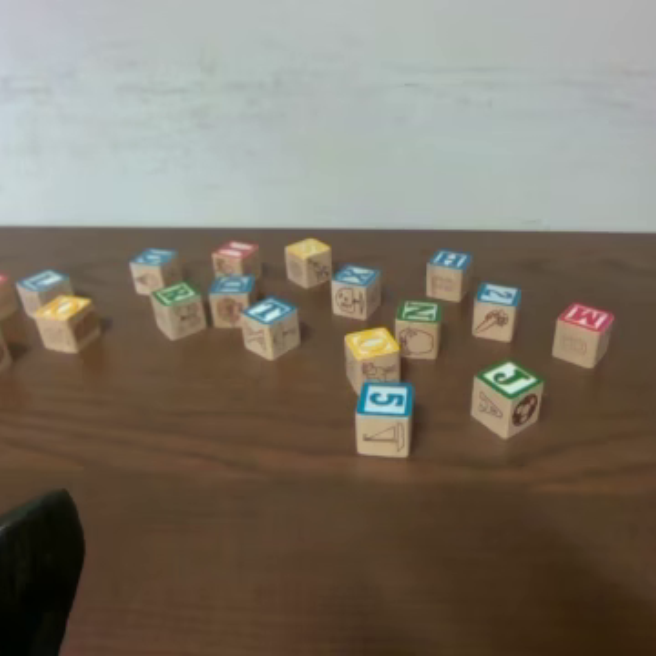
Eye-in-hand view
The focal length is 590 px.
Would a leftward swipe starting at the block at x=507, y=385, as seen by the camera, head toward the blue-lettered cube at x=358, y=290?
yes

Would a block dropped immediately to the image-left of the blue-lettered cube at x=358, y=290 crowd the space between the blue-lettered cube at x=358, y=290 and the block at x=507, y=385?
no

